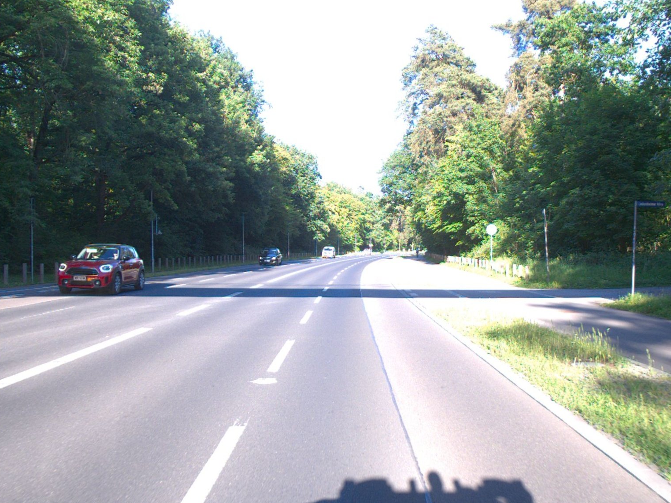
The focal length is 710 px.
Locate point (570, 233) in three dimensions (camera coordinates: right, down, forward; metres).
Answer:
(13.35, -0.97, 39.95)

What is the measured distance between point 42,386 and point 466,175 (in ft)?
171

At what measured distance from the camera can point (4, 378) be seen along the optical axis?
8551 millimetres

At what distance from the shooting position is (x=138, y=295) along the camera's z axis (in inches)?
899

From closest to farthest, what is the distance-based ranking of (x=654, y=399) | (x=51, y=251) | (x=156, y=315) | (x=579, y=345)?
(x=654, y=399) < (x=579, y=345) < (x=156, y=315) < (x=51, y=251)

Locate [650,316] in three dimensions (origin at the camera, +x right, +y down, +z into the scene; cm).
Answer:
(737, 146, 1640)

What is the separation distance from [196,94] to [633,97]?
2836 cm

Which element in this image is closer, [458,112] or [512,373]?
[512,373]

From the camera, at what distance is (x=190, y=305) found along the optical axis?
19.4 metres

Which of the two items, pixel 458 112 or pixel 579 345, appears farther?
pixel 458 112

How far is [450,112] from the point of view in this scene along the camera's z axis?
69.3 metres

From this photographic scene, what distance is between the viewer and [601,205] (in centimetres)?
3602

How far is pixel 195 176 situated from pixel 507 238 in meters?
21.9

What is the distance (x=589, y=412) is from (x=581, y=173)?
31560 mm

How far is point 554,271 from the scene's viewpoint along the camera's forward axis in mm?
32371

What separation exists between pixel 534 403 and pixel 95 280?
18605 millimetres

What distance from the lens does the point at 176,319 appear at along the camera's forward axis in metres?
15.7

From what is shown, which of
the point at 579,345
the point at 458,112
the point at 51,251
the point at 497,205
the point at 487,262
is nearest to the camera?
the point at 579,345

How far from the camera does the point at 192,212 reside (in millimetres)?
66839

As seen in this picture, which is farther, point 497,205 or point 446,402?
point 497,205

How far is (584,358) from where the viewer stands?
405 inches

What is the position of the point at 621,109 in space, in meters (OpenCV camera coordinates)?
(14.73, -6.96, 36.04)

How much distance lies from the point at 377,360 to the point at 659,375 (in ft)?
12.1
